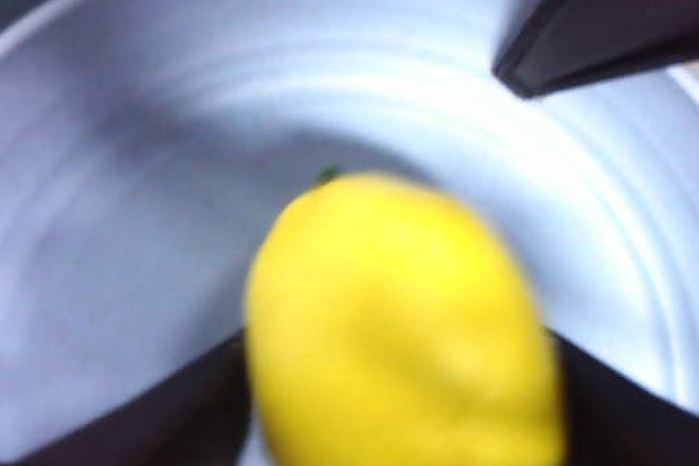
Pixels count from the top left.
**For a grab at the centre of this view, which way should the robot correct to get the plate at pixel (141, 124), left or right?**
left

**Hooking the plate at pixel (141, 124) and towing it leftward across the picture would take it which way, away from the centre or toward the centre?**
away from the centre

